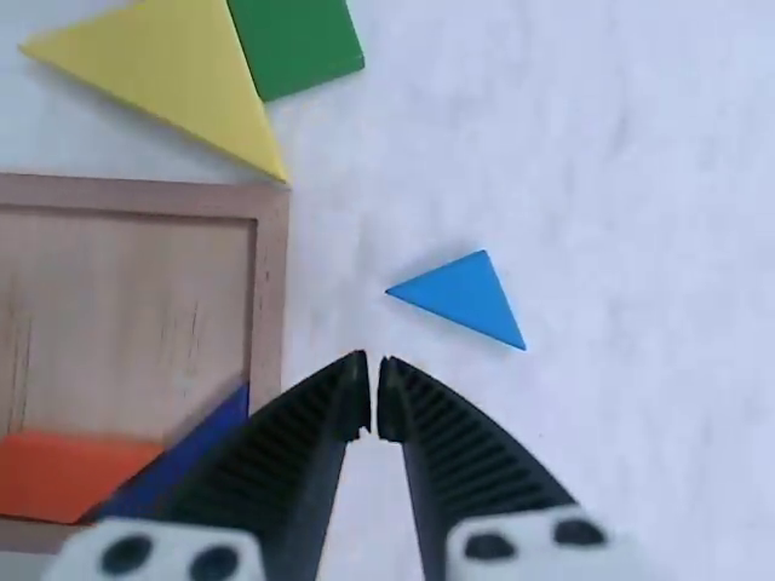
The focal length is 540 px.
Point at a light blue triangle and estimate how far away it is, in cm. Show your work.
Position in the image: (466, 297)
Edges: (455, 322), (485, 250)
Size in the image = √((485 - 455)² + (322 - 250)²) = 78 px
Actual size ≈ 2.5 cm
Distance = focal length × actual size / size in the image = 540 × 2.5 / 78 = 17.3 cm
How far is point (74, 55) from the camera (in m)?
0.17
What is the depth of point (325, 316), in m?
0.18
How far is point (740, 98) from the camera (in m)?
0.18
